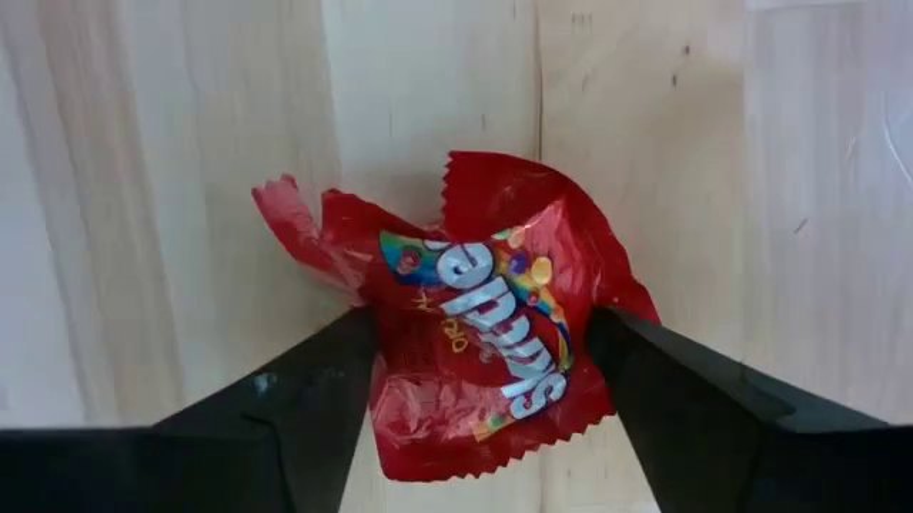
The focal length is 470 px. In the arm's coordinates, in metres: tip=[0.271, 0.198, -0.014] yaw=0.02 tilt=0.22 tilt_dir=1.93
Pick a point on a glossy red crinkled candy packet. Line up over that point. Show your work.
Glossy red crinkled candy packet: pixel (482, 287)
Going straight down, the gripper lands at: (499, 332)
Offset right in the picture ≈ -0.004 m
Offset up in the picture ≈ 0.016 m
Picture right, in the arm's axes = (cos(yaw), sin(yaw)) = (cos(0.02), sin(0.02)) = (1.000, 0.020)
Picture up, in the arm's axes = (-sin(yaw), cos(yaw)) = (-0.020, 1.000)
Move = offset right · picture right + offset up · picture up = -0.004 · (1.000, 0.020) + 0.016 · (-0.020, 1.000) = (-0.004, 0.016) m
Goal = tip + move = (0.271, 0.198) + (-0.004, 0.016) = (0.267, 0.214) m
Distance to move = √((-0.004)² + 0.016²) = 0.016 m
Already lined up (within 0.02 m)? 0.016 < 0.02, so yes
